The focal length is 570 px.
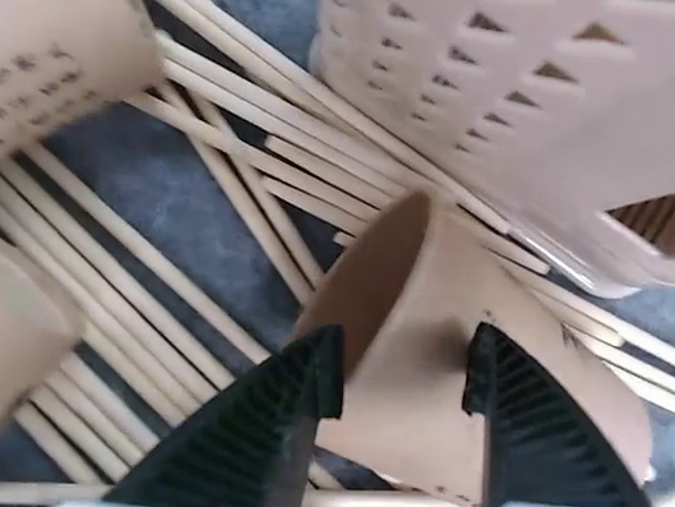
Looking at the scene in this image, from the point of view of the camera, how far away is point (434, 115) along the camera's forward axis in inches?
6.01

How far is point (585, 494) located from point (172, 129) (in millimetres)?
162

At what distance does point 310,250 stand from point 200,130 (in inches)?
2.05

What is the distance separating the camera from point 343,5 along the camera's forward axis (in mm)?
131

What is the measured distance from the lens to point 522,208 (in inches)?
6.88

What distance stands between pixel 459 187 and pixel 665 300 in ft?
0.287

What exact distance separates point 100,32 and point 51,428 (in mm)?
119

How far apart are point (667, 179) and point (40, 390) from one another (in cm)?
18.1

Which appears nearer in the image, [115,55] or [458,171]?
[115,55]

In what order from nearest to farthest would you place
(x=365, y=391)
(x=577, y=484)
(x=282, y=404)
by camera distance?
(x=577, y=484) → (x=282, y=404) → (x=365, y=391)

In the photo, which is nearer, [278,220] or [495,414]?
[495,414]

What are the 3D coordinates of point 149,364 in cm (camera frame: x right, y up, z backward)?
(-5.8, -3.4, -18.5)

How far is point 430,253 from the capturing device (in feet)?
0.441

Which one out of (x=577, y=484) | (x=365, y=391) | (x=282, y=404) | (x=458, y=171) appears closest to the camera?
(x=577, y=484)

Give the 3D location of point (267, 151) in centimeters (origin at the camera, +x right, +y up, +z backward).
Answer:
(-2.3, 3.4, -19.1)

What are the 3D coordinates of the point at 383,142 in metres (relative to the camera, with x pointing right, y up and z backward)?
(0.015, 0.036, -0.186)

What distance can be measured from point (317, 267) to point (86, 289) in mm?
71

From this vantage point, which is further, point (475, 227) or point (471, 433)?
point (475, 227)

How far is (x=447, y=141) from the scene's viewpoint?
6.44 inches

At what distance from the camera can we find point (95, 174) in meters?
0.190

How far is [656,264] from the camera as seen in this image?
15.1 cm

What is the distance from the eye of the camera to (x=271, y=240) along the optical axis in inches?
7.49

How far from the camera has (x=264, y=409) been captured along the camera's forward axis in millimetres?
102
